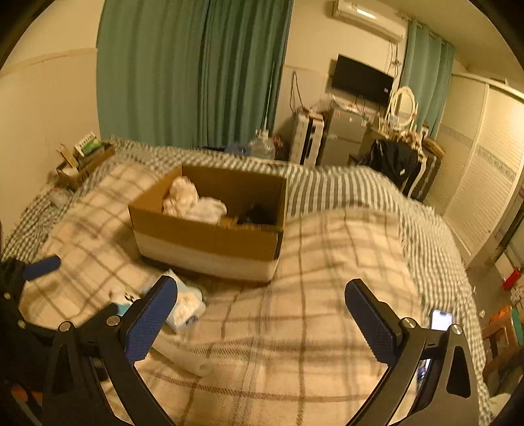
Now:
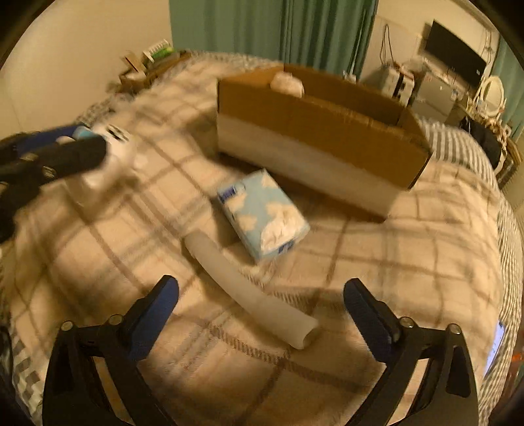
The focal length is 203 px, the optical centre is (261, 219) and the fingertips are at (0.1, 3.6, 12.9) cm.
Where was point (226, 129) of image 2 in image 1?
[141, 241]
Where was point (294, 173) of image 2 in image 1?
[194, 267]
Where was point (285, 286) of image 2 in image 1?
[196, 344]
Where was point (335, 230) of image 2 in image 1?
[229, 301]
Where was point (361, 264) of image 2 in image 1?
[242, 322]
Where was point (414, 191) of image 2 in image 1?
[298, 250]
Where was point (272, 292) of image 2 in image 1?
[187, 349]
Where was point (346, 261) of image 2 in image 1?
[231, 322]
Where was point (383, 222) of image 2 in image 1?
[267, 285]
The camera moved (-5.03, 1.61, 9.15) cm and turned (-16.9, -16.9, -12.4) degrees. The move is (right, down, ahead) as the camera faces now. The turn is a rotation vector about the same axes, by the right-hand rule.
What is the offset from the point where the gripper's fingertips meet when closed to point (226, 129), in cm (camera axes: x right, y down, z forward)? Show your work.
Same point in image 1: (141, 241)
Lens distortion: too large to triangulate
Depth ≈ 20.0 cm
Right of the camera ≈ -3.8 cm
Down from the camera ≈ -9.7 cm
From the fingertips = (right, down, depth) − fingertips = (-3.8, -9.7, 20.0) − (0.1, 3.6, 12.9) = (-3.9, -13.3, 7.1) cm
Would closing now pinch that exact spot? no
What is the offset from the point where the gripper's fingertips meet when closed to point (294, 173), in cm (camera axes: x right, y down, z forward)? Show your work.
Same point in image 1: (194, 267)
Lens distortion: too large to triangulate
Depth ≈ 19.9 cm
Right of the camera ≈ 3.3 cm
Down from the camera ≈ -4.7 cm
From the fingertips = (right, down, depth) − fingertips = (3.3, -4.7, 19.9) − (0.1, 3.6, 12.9) = (3.2, -8.3, 7.0) cm
Would closing now pinch that exact spot? no
